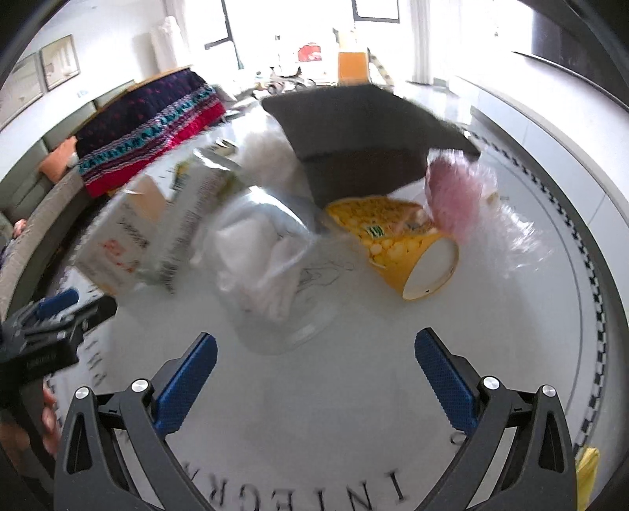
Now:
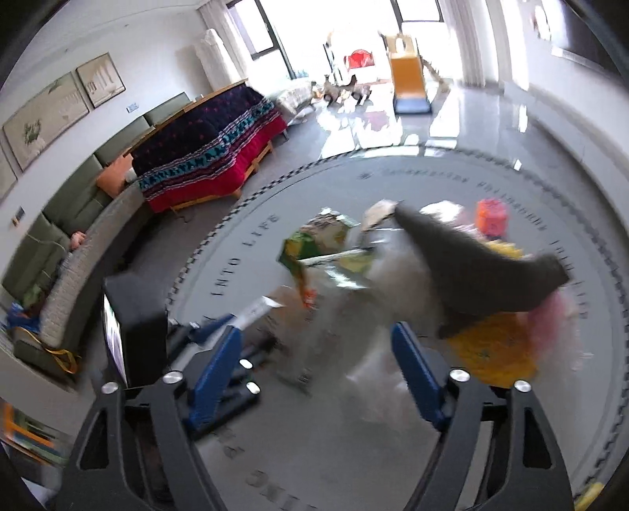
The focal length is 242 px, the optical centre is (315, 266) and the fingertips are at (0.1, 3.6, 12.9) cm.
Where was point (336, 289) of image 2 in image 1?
[203, 168]
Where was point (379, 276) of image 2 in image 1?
[243, 157]
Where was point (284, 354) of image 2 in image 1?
[146, 250]
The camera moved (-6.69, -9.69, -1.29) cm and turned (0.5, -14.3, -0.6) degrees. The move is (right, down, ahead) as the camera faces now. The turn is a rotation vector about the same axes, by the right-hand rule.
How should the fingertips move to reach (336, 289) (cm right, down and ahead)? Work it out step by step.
Match in image 1: (203, 168)
Lens distortion: too large to triangulate
Depth by eye ≈ 22.9 cm
Right of the camera = (x − centre x) × depth ÷ focal length = (336 − 315) × 22.9 ÷ 242 = 2.0 cm
Down from the camera = (y − centre y) × depth ÷ focal length = (289 − 266) × 22.9 ÷ 242 = 2.2 cm
From the fingertips = (right, down, depth) − fingertips = (2.0, 2.2, 22.9) − (0.1, 3.6, 12.9) = (1.9, -1.4, 10.0) cm
Between the fingers? no
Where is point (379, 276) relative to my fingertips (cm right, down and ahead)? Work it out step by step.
Match in image 1: (243, 157)
Lens distortion: too large to triangulate
Depth by eye ≈ 20.5 cm
Right of the camera ≈ 5.6 cm
Down from the camera ≈ 0.8 cm
From the fingertips = (right, down, depth) − fingertips = (5.6, 0.8, 20.5) − (0.1, 3.6, 12.9) = (5.5, -2.8, 7.6) cm
Between the fingers? no
